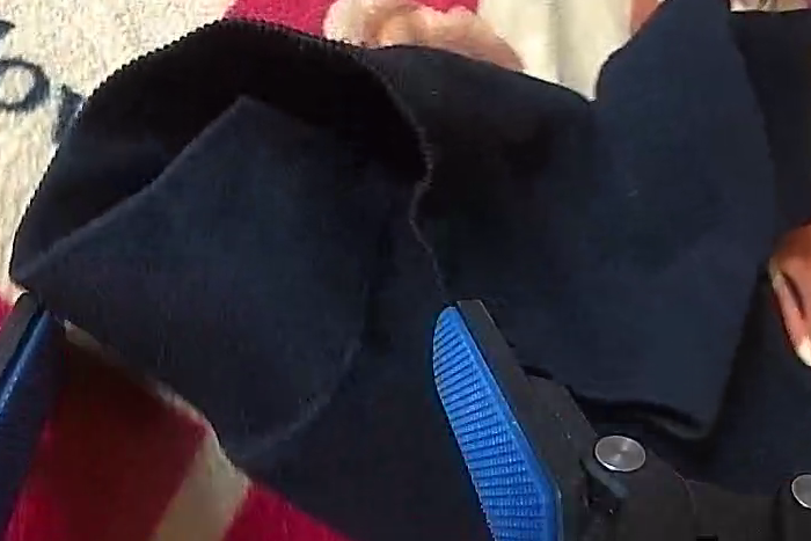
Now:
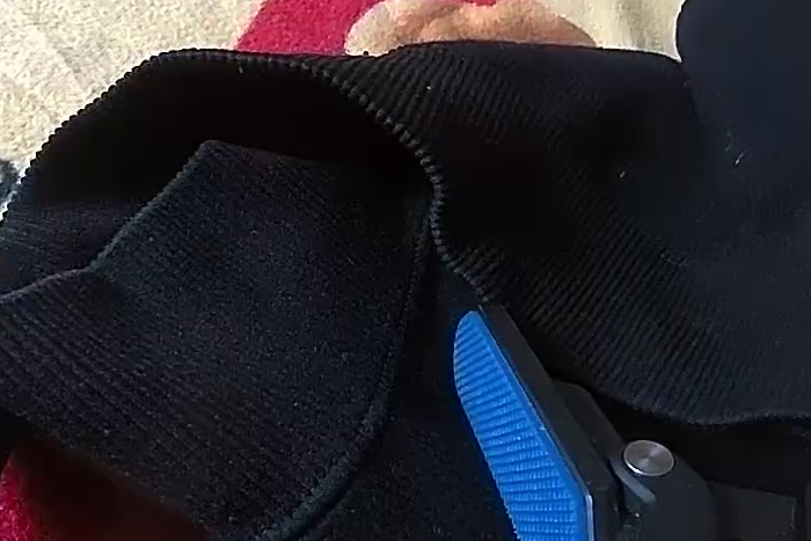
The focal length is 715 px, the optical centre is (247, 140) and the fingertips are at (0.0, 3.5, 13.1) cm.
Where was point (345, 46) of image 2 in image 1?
[326, 24]
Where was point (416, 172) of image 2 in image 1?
[413, 162]
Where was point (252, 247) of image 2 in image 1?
[267, 197]
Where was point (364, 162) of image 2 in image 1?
[359, 139]
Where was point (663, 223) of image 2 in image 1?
[563, 235]
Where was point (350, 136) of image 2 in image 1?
[363, 118]
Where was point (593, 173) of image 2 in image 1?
[520, 183]
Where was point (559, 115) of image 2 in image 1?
[504, 131]
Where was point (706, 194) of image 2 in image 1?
[599, 219]
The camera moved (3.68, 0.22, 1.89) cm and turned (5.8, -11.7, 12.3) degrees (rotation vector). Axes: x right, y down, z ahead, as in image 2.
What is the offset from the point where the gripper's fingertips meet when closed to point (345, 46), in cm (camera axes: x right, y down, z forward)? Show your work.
Same point in image 1: (326, 24)
Lens distortion: small
Corrected for the turn = (326, 24) rotated by (-5.8, 11.7, -12.3) degrees = (456, 63)
Shift in x = 456 - 345 = 111 px
Pixels from centre = 456 - 247 = 209 px
Depth = (focal length * move right - pixels from centre * move ahead) / shift = (715 * 3.68 - 209 * 1.89) / 111 = (2631.2 - 395.01) / 111 = 2236.19 / 111 = 20.1 cm
Right of the camera = (x - centre x) * depth / focal length = (345 - 247) * 20.1 / 715 = 2.8 cm
Down from the camera = (y - centre y) * depth / focal length = (46 - 140) * 20.1 / 715 = -2.6 cm
From the fingertips = (right, down, depth) - fingertips = (2.8, -2.6, 20.1) - (0.0, 3.5, 13.1) = (2.8, -6.1, 7.0) cm
Between the fingers? no
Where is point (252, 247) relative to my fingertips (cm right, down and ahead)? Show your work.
Same point in image 1: (267, 197)
Lens distortion: small
Corrected for the turn = (267, 197) rotated by (-5.8, 11.7, -12.3) degrees = (437, 251)
Shift in x = 437 - 252 = 185 px
Pixels from centre = 437 - 247 = 190 px
Depth = (focal length * move right - pixels from centre * move ahead) / shift = (715 * 3.68 - 190 * 1.89) / 185 = (2631.2 - 359.1) / 185 = 2272.1 / 185 = 12.3 cm
Right of the camera = (x - centre x) * depth / focal length = (252 - 247) * 12.3 / 715 = 0.1 cm
Down from the camera = (y - centre y) * depth / focal length = (247 - 140) * 12.3 / 715 = 1.8 cm
From the fingertips = (right, down, depth) - fingertips = (0.1, 1.8, 12.3) - (0.0, 3.5, 13.1) = (0.1, -1.7, -0.8) cm
Between the fingers? maybe
